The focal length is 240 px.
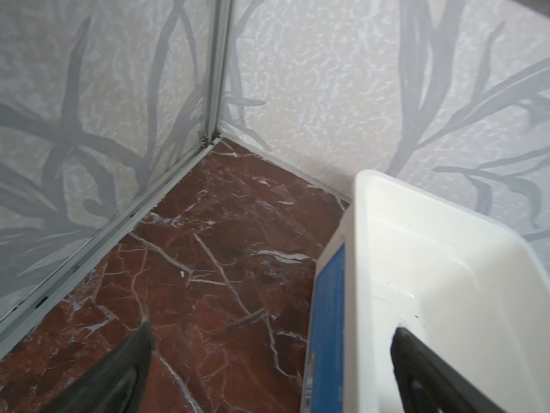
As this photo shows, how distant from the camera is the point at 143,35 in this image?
30.4 centimetres

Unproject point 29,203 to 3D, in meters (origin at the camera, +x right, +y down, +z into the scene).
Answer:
(-0.272, -0.004, 0.264)

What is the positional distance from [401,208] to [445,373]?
277 mm

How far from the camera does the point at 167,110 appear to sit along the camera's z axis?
0.415 meters

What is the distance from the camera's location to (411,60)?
0.377m

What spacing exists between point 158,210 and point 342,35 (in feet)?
1.276

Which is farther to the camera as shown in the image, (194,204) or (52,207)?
(194,204)

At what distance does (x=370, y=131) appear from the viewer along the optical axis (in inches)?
18.24

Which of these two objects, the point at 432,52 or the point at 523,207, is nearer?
the point at 432,52

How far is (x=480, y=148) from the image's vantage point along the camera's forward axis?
1.375 ft

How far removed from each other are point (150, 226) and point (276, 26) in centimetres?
36.7

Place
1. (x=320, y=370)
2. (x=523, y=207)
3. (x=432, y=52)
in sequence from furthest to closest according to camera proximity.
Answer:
(x=523, y=207)
(x=432, y=52)
(x=320, y=370)

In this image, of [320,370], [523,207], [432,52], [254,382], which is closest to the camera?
[320,370]

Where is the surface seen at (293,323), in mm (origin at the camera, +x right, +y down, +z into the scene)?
(24, 151, 341)

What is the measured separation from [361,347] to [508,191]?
0.464m

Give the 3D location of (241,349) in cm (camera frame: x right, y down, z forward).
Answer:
(-4.2, 16.5, 30.4)

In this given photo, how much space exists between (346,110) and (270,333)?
0.374 metres

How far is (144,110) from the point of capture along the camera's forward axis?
0.365 metres

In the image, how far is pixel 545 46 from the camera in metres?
0.323

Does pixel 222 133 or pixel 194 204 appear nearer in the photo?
pixel 194 204

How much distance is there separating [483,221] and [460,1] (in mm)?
270

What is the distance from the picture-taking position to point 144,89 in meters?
0.347

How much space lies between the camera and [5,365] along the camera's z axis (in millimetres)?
235
